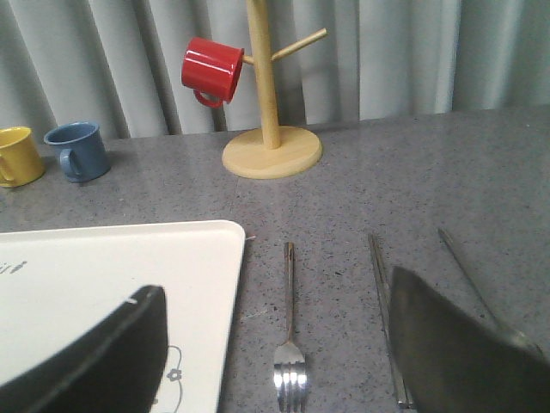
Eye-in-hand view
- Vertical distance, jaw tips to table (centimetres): 20.1
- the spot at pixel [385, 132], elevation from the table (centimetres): 0.0
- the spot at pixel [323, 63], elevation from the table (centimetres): 9.3
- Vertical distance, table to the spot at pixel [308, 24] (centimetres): 15.2
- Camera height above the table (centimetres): 29.1
